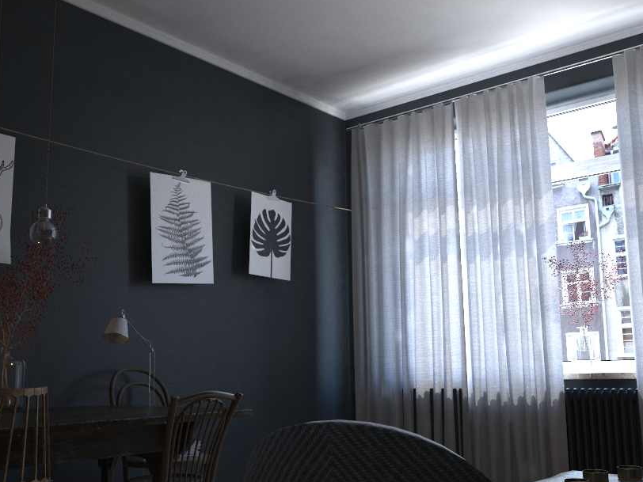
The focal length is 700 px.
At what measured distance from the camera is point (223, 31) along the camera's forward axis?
4473mm

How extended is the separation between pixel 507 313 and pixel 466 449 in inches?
37.5

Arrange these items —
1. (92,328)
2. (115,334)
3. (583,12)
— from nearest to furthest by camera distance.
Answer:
(115,334), (92,328), (583,12)

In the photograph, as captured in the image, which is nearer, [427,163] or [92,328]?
[92,328]

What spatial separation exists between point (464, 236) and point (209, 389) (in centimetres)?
199

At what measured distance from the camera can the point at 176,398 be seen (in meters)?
2.38

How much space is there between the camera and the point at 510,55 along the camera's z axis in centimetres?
483

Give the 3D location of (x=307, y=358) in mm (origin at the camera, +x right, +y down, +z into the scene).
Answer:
(-102, 873, 5176)

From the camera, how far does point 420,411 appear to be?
4850 millimetres

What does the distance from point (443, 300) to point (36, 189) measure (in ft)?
8.77

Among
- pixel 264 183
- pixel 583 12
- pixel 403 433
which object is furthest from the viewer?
pixel 264 183

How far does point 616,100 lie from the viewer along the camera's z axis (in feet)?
14.1

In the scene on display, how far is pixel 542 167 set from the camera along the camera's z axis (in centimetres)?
451

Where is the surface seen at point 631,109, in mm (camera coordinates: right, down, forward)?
(1852, -785, 4156)

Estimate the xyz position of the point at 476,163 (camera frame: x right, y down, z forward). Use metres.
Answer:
(1.06, -0.53, 4.79)

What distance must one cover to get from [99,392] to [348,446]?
3.18 meters

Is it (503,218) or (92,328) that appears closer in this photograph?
(92,328)

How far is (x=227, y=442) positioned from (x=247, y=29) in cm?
262

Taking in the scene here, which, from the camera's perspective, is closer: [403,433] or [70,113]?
[403,433]

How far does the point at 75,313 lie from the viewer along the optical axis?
12.5 ft

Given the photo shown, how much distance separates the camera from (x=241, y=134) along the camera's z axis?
4.95m

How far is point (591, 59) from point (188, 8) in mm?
2496

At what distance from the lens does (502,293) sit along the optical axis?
14.9 feet
